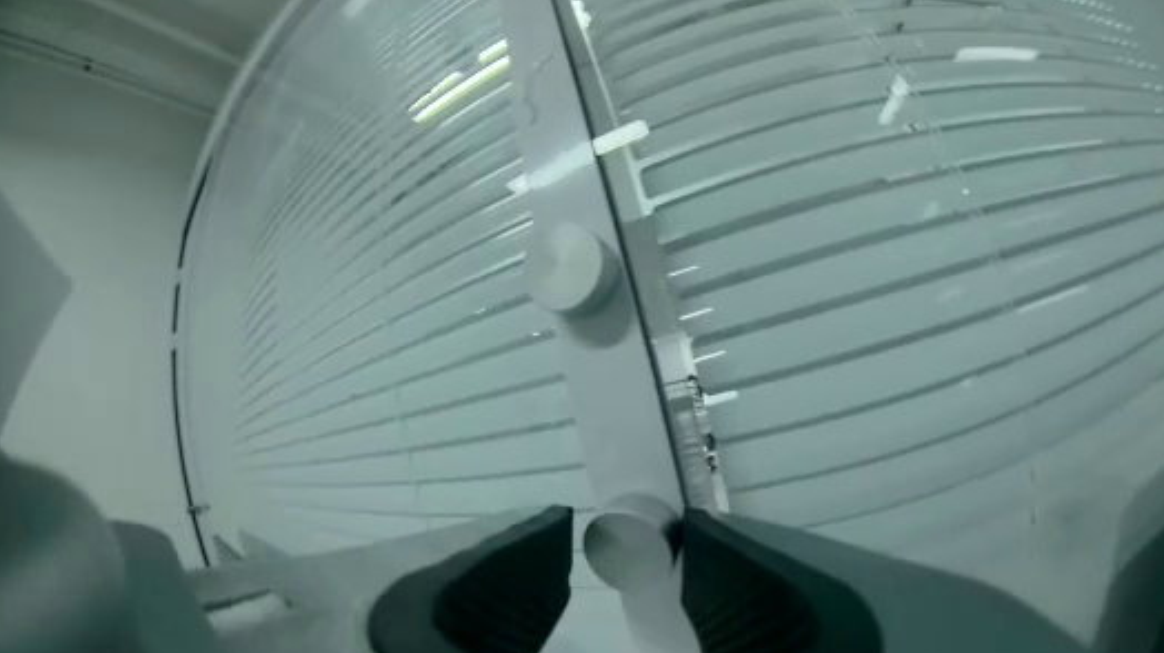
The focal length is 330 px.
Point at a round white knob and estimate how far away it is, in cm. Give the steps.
Pixel: (569, 269)
Endpoints: (549, 309), (588, 232)
Span in pixels = sqrt((588 - 549)^2 + (309 - 232)^2) = 86 px
Real span ≈ 3.1 cm
Distance = focal length * real span / span in pixels = 330 * 3.1 / 86 = 11.9 cm
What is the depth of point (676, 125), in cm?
15.1
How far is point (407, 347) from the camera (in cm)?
20.1
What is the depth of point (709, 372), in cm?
13.9
